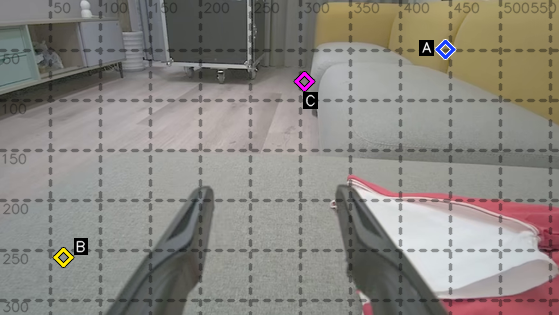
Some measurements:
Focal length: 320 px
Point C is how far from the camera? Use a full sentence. From where the picture was taken, point C is about 282.3 cm away.
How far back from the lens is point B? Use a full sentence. The camera is separated from point B by 26.1 cm.
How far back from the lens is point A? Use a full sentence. From where the picture was taken, point A is about 159.2 cm away.
